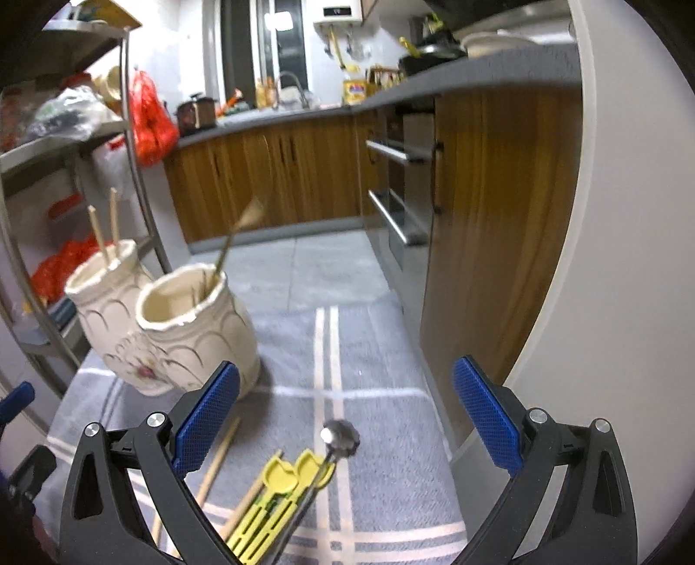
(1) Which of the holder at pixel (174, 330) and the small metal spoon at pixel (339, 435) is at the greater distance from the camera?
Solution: My answer is the small metal spoon.
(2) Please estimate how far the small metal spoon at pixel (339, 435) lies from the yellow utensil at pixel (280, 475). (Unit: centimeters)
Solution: They're about 5.3 cm apart.
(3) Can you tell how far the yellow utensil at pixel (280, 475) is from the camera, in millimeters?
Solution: Approximately 145 mm.
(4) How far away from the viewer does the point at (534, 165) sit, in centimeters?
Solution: 21.9 cm.
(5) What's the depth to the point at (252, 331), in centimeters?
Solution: Its depth is about 20.4 cm.
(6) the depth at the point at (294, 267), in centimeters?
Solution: Looks like 138.8 cm.
